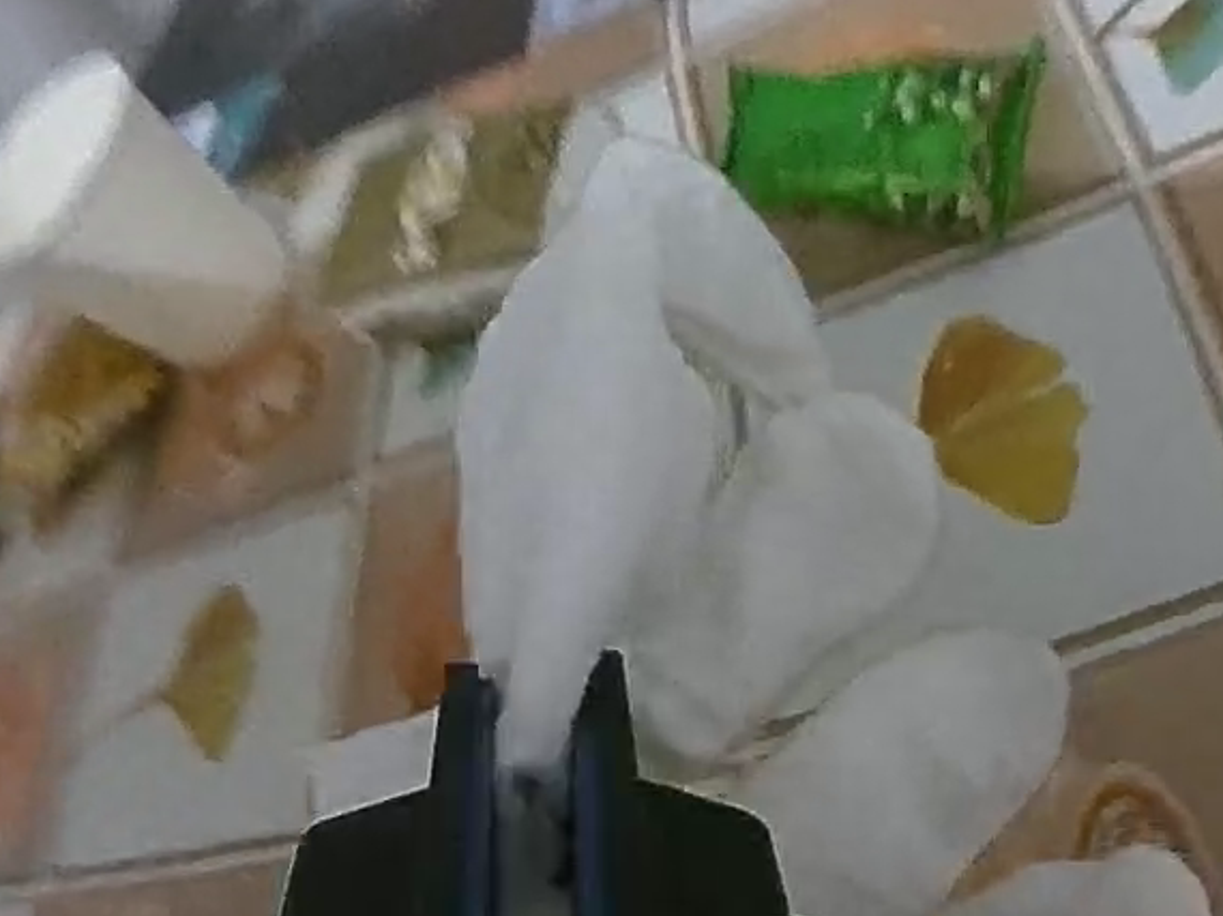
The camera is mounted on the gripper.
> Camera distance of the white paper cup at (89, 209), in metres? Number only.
0.338
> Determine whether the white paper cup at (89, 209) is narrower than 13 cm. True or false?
true
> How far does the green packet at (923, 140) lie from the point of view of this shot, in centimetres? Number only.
26.2
